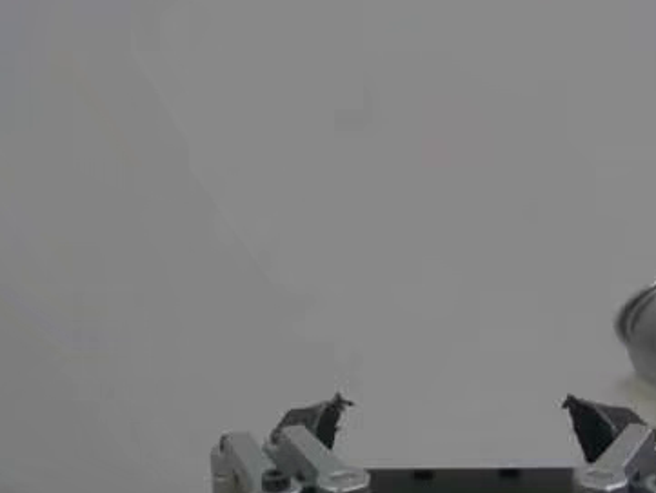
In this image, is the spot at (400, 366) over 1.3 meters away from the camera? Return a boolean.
False
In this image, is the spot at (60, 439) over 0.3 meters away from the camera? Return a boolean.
True
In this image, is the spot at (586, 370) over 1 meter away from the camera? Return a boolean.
False
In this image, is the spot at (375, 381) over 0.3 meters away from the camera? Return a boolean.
True
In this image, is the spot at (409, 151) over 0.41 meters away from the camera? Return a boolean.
True
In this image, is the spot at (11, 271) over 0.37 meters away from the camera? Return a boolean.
True
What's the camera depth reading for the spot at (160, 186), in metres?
0.600
